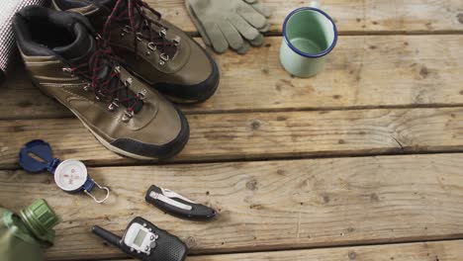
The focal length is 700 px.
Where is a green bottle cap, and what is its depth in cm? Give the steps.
Pixel: (40, 220)
Edge pixels: (32, 204), (52, 243)
Apparent size = √((52 − 32)² + (243 − 204)²) = 44 px
Actual size ≈ 5.7 cm
Depth = focal length × actual size / apparent size = 700 × 5.7 / 44 = 90.7 cm
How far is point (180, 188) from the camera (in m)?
1.02
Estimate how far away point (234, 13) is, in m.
1.13
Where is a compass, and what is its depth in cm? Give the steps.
Pixel: (59, 169)
Edge pixels: (22, 148), (108, 197)
Apparent size = √((108 − 22)² + (197 − 148)²) = 99 px
Actual size ≈ 14.1 cm
Depth = focal length × actual size / apparent size = 700 × 14.1 / 99 = 99.7 cm
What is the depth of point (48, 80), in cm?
96.5
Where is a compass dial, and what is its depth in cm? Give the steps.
Pixel: (70, 175)
Edge pixels: (56, 184), (84, 165)
Apparent size = √((84 − 56)² + (184 − 165)²) = 34 px
Actual size ≈ 4.8 cm
Depth = focal length × actual size / apparent size = 700 × 4.8 / 34 = 98.8 cm
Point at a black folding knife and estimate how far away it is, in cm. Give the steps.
Pixel: (178, 205)
Edge pixels: (146, 193), (213, 217)
Apparent size = √((213 − 146)² + (217 − 193)²) = 71 px
Actual size ≈ 10.0 cm
Depth = focal length × actual size / apparent size = 700 × 10.0 / 71 = 98.6 cm
